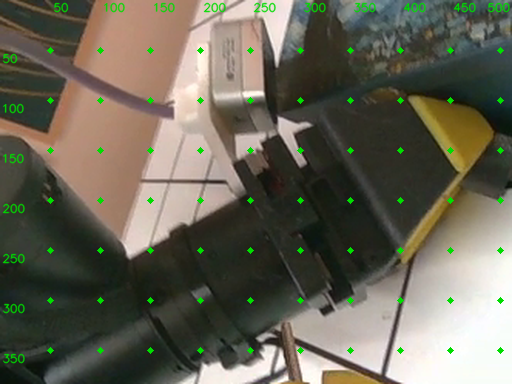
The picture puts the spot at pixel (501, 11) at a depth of 189 millimetres.
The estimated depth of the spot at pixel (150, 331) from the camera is 224 millimetres.
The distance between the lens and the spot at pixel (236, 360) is 243 millimetres.
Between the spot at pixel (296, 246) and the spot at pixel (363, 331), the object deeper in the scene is the spot at pixel (363, 331).
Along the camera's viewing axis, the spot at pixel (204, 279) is 225 millimetres out.
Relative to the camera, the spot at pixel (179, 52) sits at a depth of 845 millimetres.
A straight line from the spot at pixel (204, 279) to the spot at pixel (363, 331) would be 124 millimetres long.
